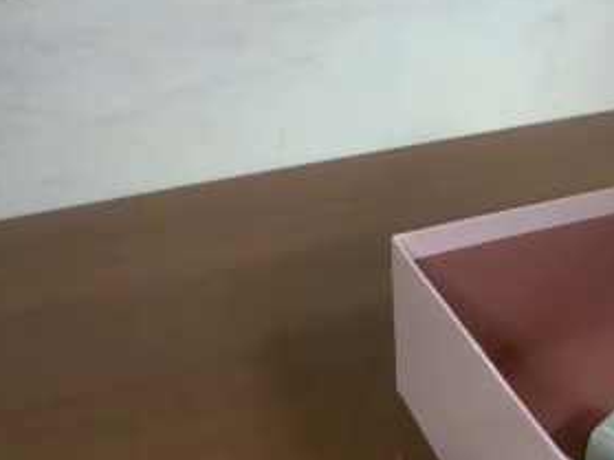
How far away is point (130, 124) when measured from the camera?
1.987ft

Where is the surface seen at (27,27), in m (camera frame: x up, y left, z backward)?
(0.148, 0.203, -0.558)

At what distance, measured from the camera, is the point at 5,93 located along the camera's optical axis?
0.574 metres

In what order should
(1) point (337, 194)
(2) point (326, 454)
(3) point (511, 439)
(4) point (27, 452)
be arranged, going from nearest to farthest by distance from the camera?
(3) point (511, 439) → (2) point (326, 454) → (4) point (27, 452) → (1) point (337, 194)

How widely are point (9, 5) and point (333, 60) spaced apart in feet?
0.812

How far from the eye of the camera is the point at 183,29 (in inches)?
22.92

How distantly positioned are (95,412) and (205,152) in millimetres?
294

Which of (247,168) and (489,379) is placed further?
(247,168)

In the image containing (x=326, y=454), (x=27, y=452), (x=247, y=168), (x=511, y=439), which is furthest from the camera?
(x=247, y=168)

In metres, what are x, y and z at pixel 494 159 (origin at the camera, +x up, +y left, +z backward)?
(0.062, -0.166, -0.626)

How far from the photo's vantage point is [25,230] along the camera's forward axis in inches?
23.33

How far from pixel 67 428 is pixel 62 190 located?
282 mm

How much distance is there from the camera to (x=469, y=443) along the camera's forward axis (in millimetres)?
280

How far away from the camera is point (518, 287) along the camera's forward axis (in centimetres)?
35.6

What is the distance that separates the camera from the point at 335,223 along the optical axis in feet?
1.803

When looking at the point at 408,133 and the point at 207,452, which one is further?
the point at 408,133

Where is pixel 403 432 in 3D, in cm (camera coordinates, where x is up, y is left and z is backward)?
(-10.1, -4.8, -34.7)

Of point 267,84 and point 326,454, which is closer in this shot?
point 326,454

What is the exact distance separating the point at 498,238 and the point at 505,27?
36.7 centimetres

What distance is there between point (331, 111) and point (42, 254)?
0.265 meters

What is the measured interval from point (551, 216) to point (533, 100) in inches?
14.64

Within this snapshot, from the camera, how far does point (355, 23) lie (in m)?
0.610

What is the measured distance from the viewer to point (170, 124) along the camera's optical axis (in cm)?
61.3
